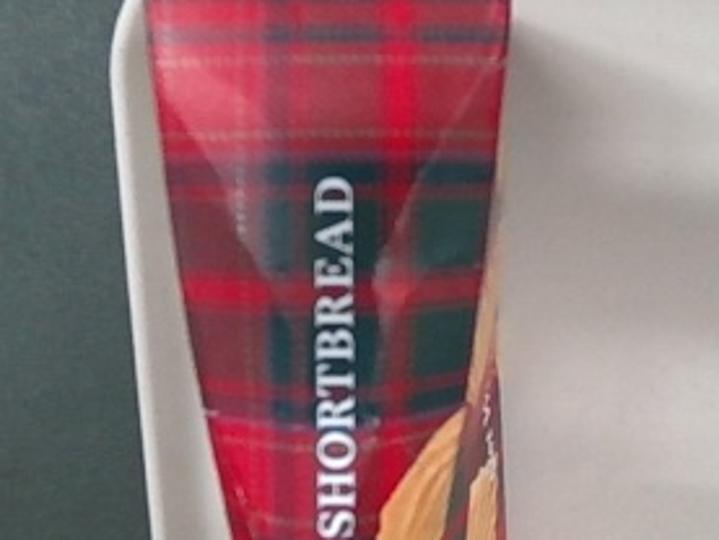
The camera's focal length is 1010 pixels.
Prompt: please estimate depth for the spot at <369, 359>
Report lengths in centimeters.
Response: Close to 10.9 centimeters.

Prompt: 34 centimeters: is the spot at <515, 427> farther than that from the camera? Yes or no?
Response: No

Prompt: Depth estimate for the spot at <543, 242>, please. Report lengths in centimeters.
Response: About 21.5 centimeters from the camera.

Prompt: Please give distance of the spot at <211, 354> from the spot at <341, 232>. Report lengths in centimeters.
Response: Close to 2.2 centimeters.

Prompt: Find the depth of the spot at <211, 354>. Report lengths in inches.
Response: Close to 4.5 inches.

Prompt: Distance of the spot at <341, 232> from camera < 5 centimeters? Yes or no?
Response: No

